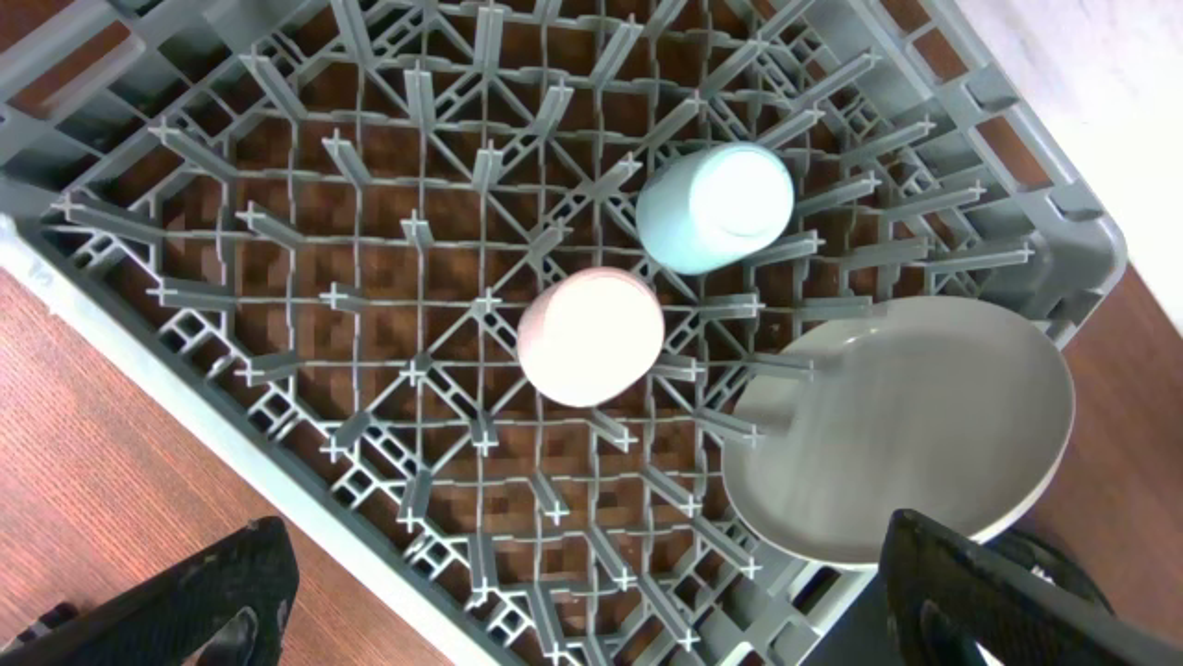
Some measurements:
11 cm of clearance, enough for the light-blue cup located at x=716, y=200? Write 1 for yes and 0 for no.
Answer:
1
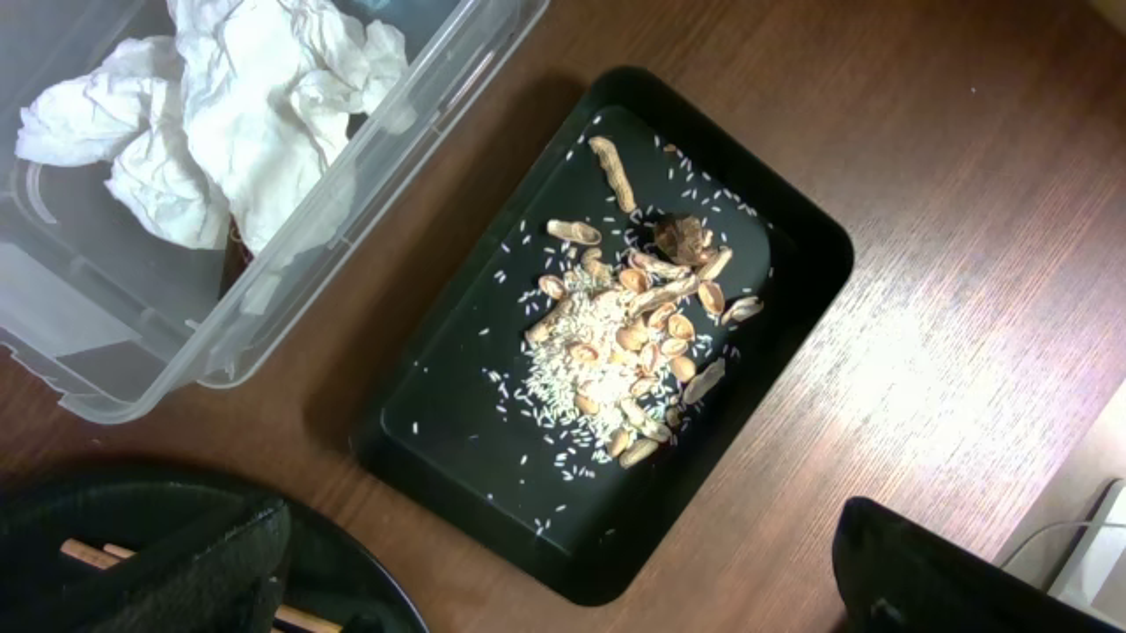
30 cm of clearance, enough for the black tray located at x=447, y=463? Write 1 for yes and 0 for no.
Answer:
1
